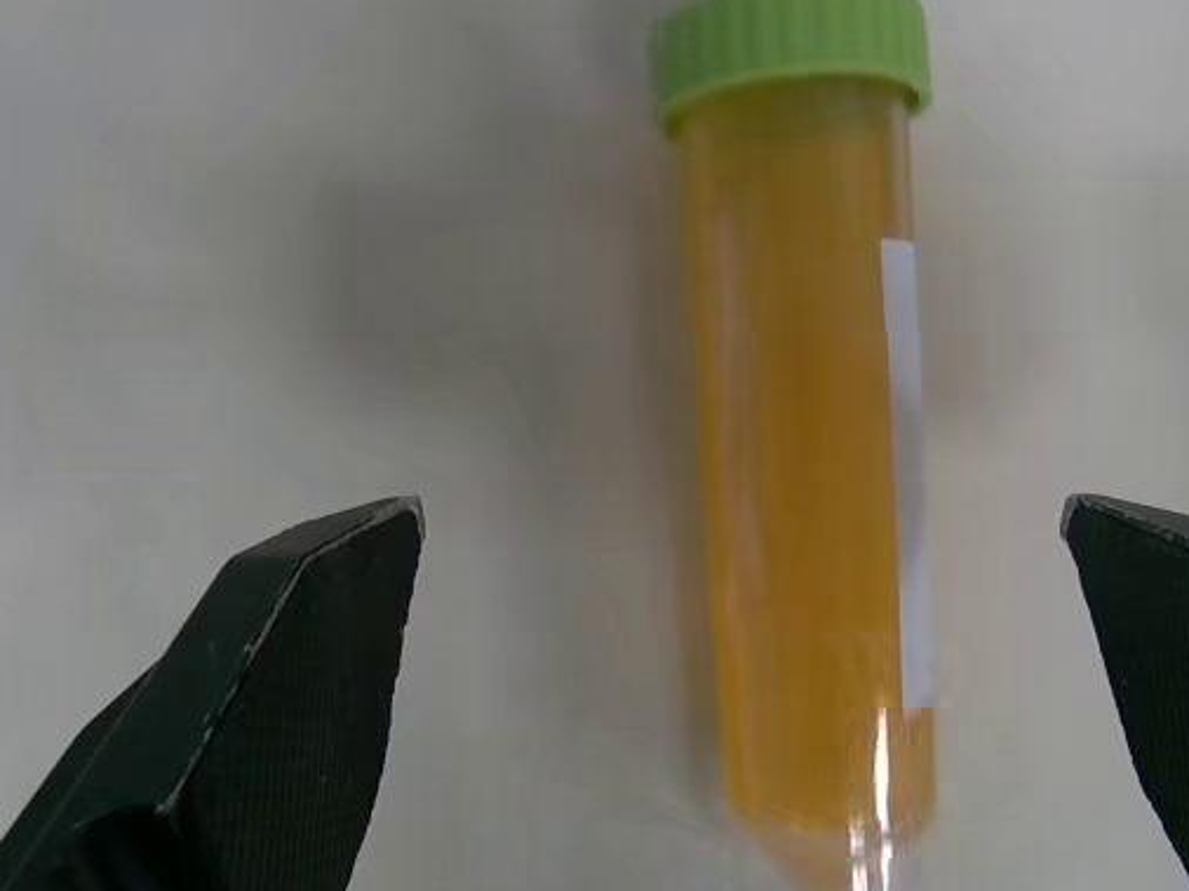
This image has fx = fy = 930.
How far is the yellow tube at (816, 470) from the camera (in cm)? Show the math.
Real span ≈ 2.9 cm
Edge pixels: (701, 472), (922, 470)
Apparent span = sqrt((922 - 701)^2 + (472 - 470)^2) = 221 px
Depth = focal length * real span / apparent span = 930 * 2.9 / 221 = 12.2 cm
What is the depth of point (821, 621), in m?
0.115
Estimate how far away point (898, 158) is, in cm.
11.5
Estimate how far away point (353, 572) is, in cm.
8.2
